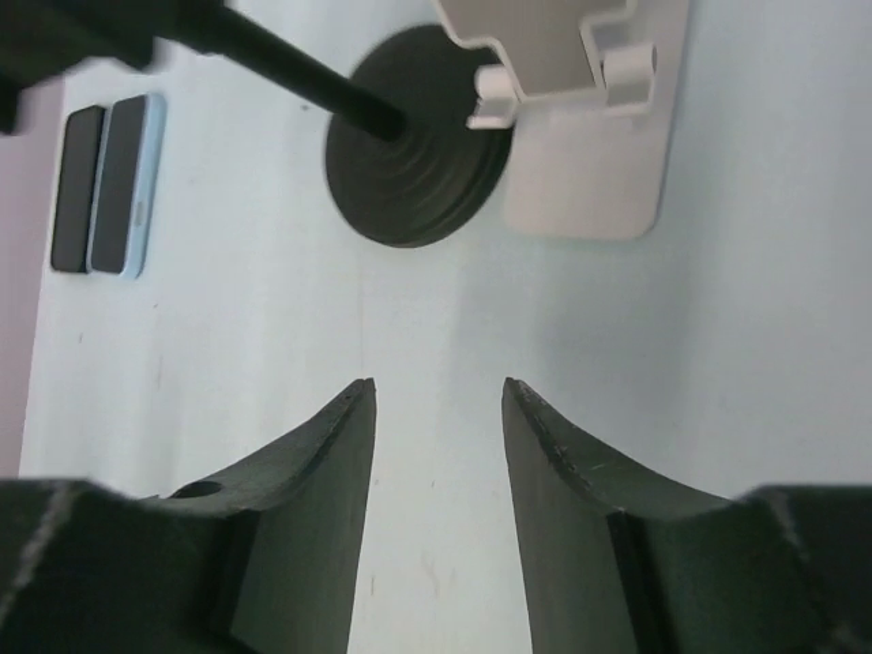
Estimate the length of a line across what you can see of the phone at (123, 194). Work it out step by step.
Actual size ≈ 14.3 cm
Opposite edges: (112, 272), (138, 97)
Size in the image = √((138 − 112)² + (272 − 97)²) = 177 px
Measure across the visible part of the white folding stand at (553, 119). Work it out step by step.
Actual size ≈ 7.9 cm
Opposite edges: (469, 119), (671, 119)
Size in the image = 671 − 469 = 202 px
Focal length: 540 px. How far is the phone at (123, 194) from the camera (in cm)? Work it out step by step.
Depth = focal length × actual size ÷ size in the image = 540 × 14.3 ÷ 177 = 43.6 cm
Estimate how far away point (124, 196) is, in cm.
42.3
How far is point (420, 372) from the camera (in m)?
0.267
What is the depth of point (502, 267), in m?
0.245
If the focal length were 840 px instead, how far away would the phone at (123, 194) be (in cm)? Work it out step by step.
Depth = focal length × actual size ÷ size in the image = 840 × 14.3 ÷ 177 = 67.9 cm
